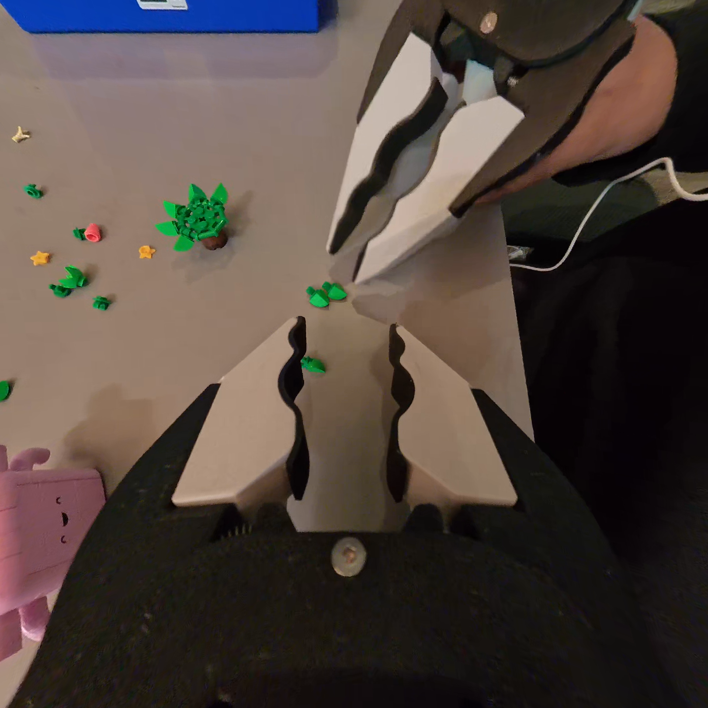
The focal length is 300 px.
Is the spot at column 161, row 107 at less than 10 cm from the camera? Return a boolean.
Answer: False
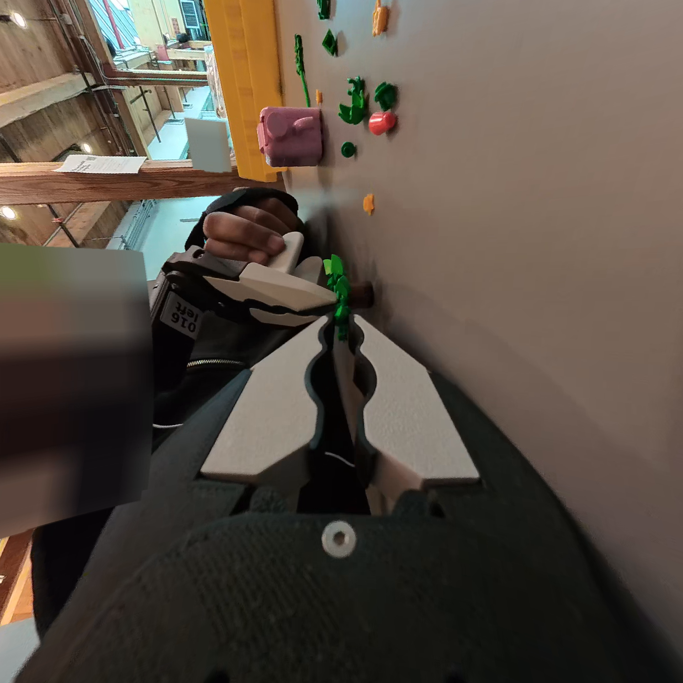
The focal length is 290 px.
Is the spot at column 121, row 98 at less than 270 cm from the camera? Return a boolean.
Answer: False
